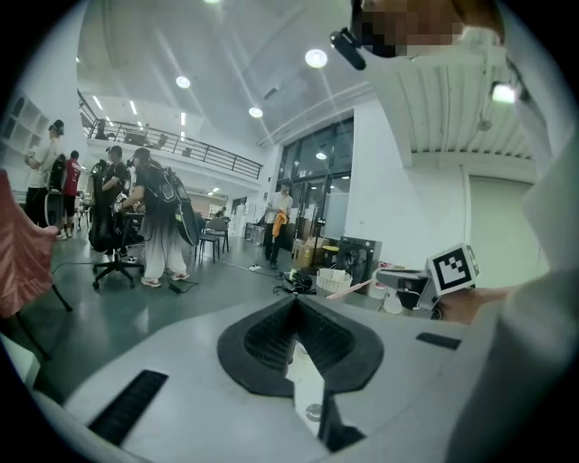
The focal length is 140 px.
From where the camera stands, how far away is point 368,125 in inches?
102.91

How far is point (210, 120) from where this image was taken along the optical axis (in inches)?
172.32

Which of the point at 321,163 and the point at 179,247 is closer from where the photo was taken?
the point at 179,247

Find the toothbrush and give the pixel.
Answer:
(353, 288)

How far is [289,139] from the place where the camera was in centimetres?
503.2

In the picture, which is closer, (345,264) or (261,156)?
(345,264)

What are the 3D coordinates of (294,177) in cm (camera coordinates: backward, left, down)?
(-471.9, -6.2, -187.1)

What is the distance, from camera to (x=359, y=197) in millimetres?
2760

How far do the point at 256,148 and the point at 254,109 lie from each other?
211.9 cm

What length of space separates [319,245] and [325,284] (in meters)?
1.835

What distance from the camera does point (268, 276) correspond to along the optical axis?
2110 millimetres

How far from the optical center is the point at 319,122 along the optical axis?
12.618ft

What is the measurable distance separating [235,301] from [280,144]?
6122mm

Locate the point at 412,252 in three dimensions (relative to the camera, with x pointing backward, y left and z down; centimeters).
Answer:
(-192.2, -210.7, 40.7)

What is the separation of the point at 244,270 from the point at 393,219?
9.264ft

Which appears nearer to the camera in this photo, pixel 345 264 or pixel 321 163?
pixel 345 264

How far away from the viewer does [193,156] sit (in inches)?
168.84

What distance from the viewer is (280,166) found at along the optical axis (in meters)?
5.593
